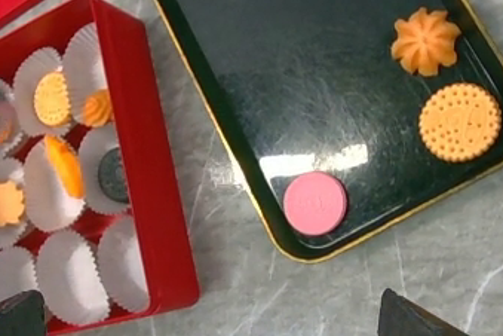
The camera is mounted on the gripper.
If the column index for the round orange cookie at (459, 125) were accidentally copied from the pink cookie at (313, 201), would it be too small or too large, with columns numbered left to right?
=> too small
To push the red box at (155, 208) aside, should the gripper travel along the right or left part of the frame?
=> left
Would it be wrong to say the part of the red box at (155, 208) is in the left half of the picture?
=> no
Which way, left or right in the camera view, would the round orange cookie at (459, 125) need to slide to close the horizontal gap with the pink cookie at (313, 201)?
=> left
